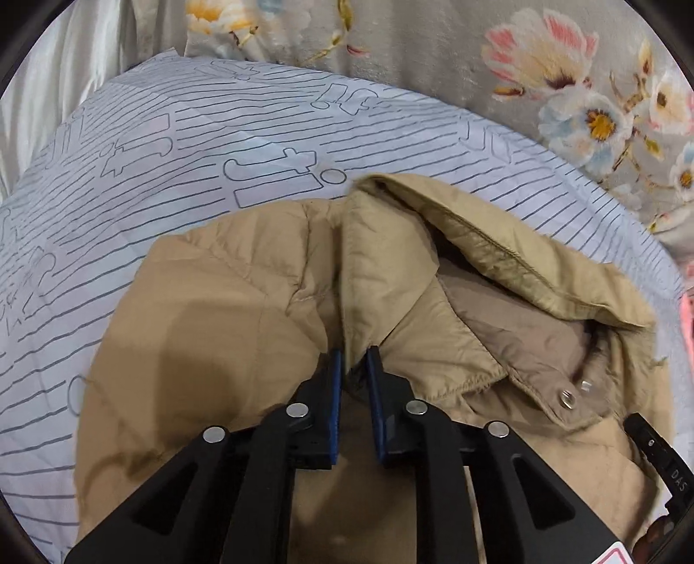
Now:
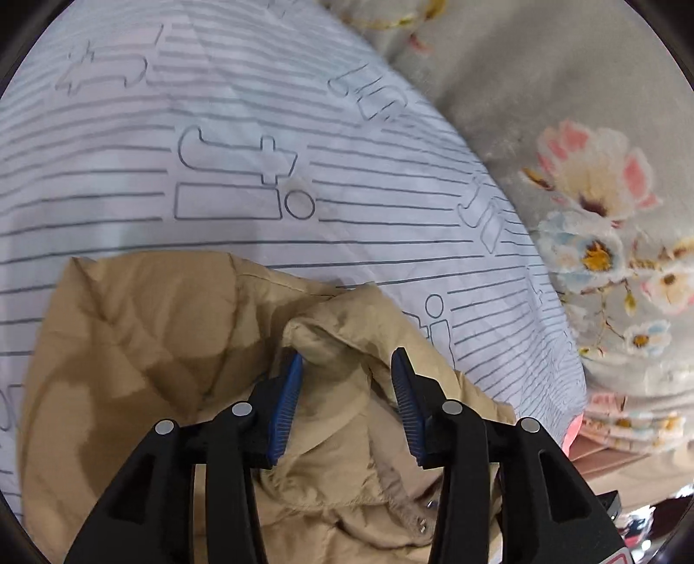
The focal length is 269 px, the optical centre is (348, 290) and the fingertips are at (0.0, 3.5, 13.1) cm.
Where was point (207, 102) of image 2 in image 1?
[231, 144]
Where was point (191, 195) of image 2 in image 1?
[246, 193]
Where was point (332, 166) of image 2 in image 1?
[345, 149]
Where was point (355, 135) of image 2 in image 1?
[350, 127]
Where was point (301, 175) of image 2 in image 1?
[324, 160]
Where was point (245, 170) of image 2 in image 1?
[281, 170]
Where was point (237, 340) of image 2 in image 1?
[314, 240]
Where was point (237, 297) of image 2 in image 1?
[306, 216]
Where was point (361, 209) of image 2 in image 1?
[383, 166]
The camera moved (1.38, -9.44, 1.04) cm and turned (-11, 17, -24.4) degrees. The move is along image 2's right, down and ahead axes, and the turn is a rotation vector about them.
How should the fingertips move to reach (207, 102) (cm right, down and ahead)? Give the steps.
In image 1: (231, 144)
Lens distortion: significant, but it mostly cancels in the depth
Corrected for the turn = (231, 144) rotated by (11, -17, 24.4) degrees = (207, -37)
Disparity in y = -37 - 102 = -139 px
Pixels from centre = -37 - 290 = -327 px
Depth = (focal length * move down - pixels from centre * move ahead) / disparity = (269 * (-9.44) - (-327) * 1.04) / (-139) = (-2539.36 - (-340.08)) / (-139) = -2199.28 / (-139) = 15.8 cm
Right of the camera: about -11.6 cm
Down from the camera: about -15.6 cm
From the fingertips = (right, down, depth) - fingertips = (-11.6, -15.6, 15.8) - (0.0, 3.5, 13.1) = (-11.6, -19.1, 2.7) cm
Would closing now pinch that exact spot? no
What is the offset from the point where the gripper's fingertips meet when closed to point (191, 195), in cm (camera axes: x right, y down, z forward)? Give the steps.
In image 1: (246, 193)
Lens distortion: significant, but it mostly cancels in the depth
Corrected for the turn = (246, 193) rotated by (11, -17, 24.4) degrees = (204, 43)
Disparity in y = 43 - 195 = -152 px
Pixels from centre = 43 - 290 = -247 px
Depth = (focal length * move down - pixels from centre * move ahead) / disparity = (269 * (-9.44) - (-247) * 1.04) / (-152) = (-2539.36 - (-256.88)) / (-152) = -2282.48 / (-152) = 15.0 cm
Right of the camera: about -10.6 cm
Down from the camera: about -6.5 cm
From the fingertips = (right, down, depth) - fingertips = (-10.6, -6.5, 15.0) - (0.0, 3.5, 13.1) = (-10.6, -10.0, 1.9) cm
Would closing now pinch that exact spot? no
